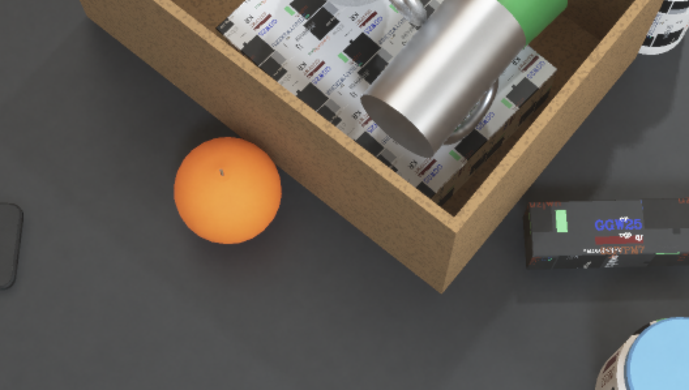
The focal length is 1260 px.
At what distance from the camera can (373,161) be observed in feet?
2.766

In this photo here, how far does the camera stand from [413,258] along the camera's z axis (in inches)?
37.82

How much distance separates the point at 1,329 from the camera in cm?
98.5

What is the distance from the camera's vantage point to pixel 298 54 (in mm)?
984

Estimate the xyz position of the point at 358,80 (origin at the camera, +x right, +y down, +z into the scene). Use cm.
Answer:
(1.1, -8.9, 97.7)

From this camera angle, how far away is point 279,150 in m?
0.978

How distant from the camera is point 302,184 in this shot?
101.7 cm

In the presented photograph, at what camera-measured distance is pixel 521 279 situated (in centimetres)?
99.1

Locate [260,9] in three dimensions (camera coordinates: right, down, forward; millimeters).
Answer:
(-66, -146, 997)

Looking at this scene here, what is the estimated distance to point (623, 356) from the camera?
0.874 m

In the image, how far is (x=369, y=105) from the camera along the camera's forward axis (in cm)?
88.2

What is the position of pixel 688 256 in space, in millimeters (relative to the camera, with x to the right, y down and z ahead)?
(263, 47, 965)
